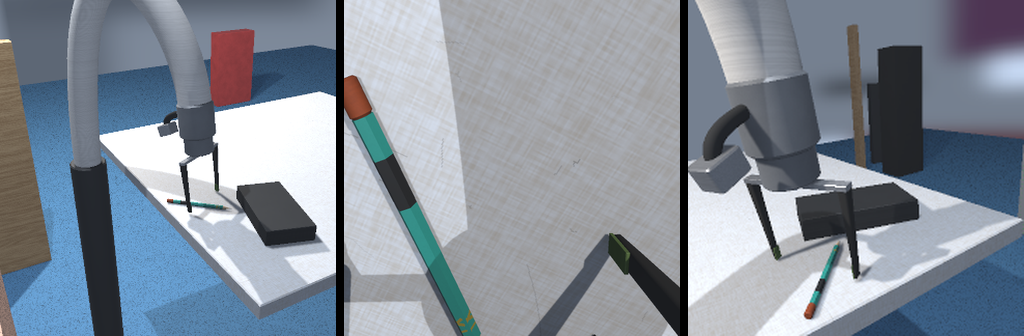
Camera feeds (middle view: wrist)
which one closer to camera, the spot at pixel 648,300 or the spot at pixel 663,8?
The spot at pixel 663,8
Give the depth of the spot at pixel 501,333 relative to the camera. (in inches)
6.9 inches
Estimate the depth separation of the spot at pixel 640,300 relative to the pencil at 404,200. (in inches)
1.4 inches
